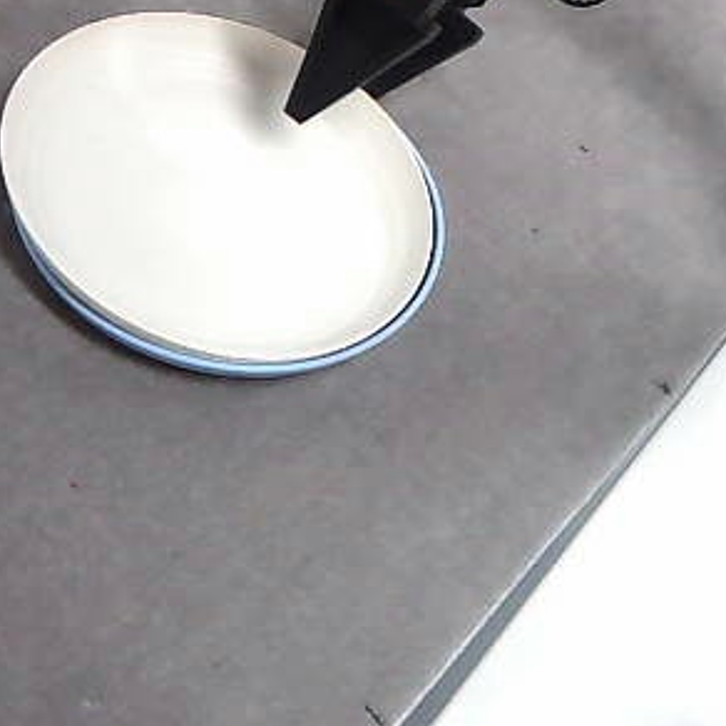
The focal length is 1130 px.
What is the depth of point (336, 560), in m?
0.44
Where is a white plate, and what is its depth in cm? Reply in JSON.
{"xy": [232, 239], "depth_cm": 52.2}
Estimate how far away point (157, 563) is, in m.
0.42
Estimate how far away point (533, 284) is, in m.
0.57
